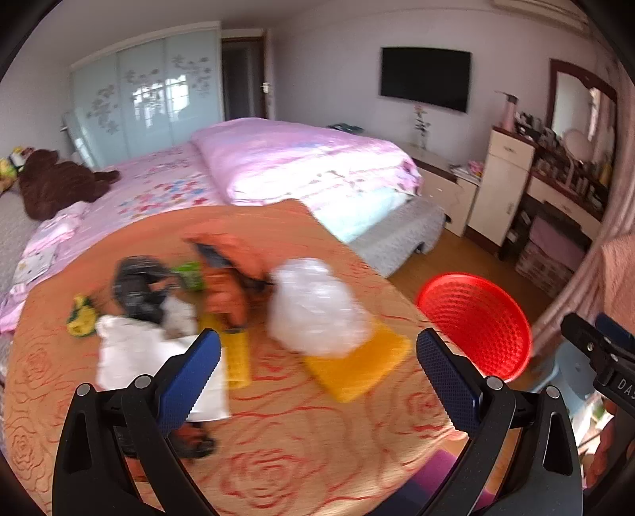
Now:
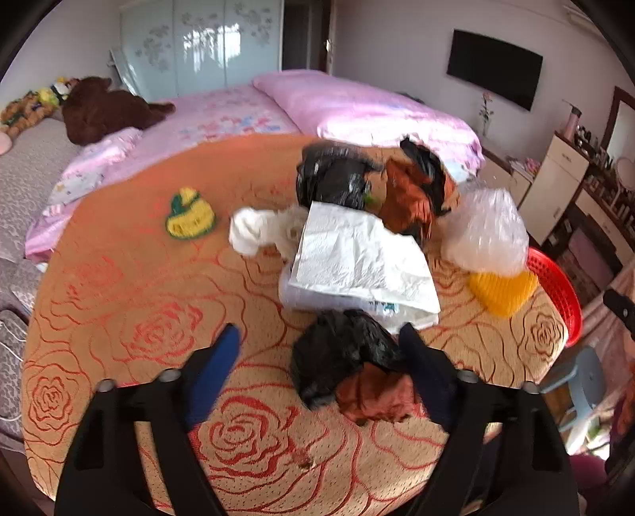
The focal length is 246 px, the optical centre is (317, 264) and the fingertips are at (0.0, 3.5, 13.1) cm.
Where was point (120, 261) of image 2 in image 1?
[49, 353]
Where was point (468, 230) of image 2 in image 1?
[282, 311]
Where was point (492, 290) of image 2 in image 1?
[322, 372]
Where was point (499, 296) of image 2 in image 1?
[331, 379]
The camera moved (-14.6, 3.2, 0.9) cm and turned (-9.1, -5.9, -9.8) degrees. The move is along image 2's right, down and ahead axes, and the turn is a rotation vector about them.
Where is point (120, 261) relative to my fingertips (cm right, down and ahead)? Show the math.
Match in image 1: (49, 353)
Lens distortion: too large to triangulate
Depth ≈ 18.8 cm
Right of the camera ≈ -19.8 cm
Down from the camera ≈ -0.3 cm
Offset = (right, down, depth) - fingertips = (-19.8, -0.3, 18.8) - (0.0, 3.5, 13.1) = (-19.8, -3.8, 5.7) cm
Is that point where the fingertips would close? no
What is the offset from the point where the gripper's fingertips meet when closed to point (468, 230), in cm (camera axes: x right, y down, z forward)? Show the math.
Match in image 1: (282, 311)
Lens distortion: too large to triangulate
Depth ≈ 17.7 cm
Right of the camera ≈ 12.8 cm
Down from the camera ≈ -2.9 cm
Offset = (right, down, depth) - fingertips = (12.8, -2.9, 17.7) - (0.0, 3.5, 13.1) = (12.8, -6.4, 4.6) cm
Is that point where the fingertips would close? no
